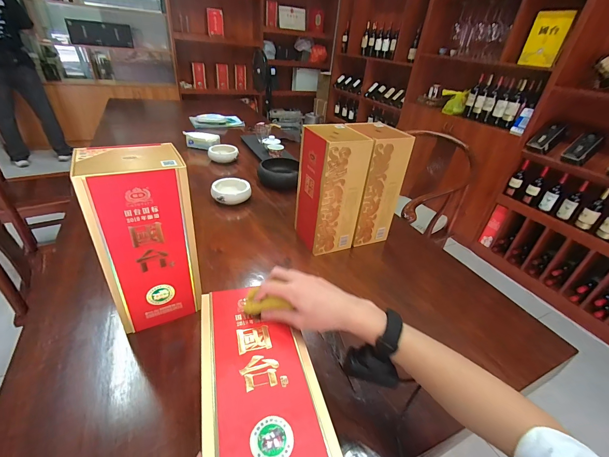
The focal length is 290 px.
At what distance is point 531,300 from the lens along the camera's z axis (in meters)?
2.235

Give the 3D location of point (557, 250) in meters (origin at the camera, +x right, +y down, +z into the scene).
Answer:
(1.821, 0.158, 2.077)

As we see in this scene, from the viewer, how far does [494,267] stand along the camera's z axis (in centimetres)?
241.9

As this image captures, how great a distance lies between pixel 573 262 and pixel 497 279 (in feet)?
1.660

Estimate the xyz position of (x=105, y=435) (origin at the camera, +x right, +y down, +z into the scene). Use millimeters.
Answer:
(-275, 286, 400)

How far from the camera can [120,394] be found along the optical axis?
44.7 cm

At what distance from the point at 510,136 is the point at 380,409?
222.9cm

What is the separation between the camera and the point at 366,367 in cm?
37.2

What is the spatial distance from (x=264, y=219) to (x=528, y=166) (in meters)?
2.059

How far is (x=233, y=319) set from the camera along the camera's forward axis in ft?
1.408

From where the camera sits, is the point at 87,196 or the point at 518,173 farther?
the point at 518,173

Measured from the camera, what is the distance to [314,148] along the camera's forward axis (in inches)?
26.40

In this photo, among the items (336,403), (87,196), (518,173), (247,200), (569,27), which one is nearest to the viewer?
(87,196)

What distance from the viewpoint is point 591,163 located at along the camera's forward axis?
5.914 feet

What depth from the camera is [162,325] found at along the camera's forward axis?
0.548 metres

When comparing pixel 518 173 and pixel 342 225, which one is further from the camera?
pixel 518 173

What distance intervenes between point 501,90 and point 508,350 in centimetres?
218.3

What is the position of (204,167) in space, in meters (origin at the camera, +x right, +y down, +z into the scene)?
(-0.440, -0.268, 1.276)

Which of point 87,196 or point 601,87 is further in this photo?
point 601,87

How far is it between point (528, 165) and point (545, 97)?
0.450m

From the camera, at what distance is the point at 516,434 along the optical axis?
326 mm

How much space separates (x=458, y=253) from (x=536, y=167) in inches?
35.58

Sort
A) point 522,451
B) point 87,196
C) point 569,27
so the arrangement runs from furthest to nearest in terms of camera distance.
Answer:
point 569,27, point 87,196, point 522,451
